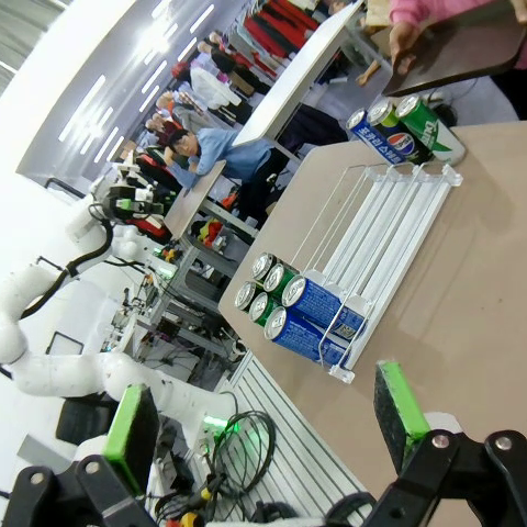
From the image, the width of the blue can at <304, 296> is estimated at 2.0 inches.
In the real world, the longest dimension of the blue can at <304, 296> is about 5.3 inches.
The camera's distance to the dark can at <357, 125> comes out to 28.4 inches.
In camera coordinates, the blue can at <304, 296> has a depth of 22.0 inches.
